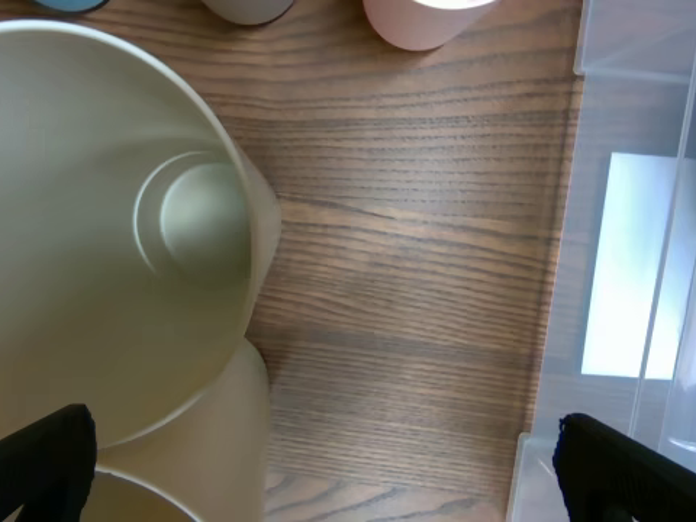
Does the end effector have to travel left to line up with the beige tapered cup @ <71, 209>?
yep
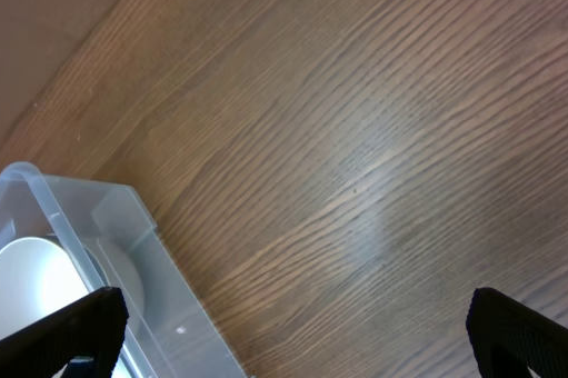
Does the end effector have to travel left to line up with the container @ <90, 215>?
yep
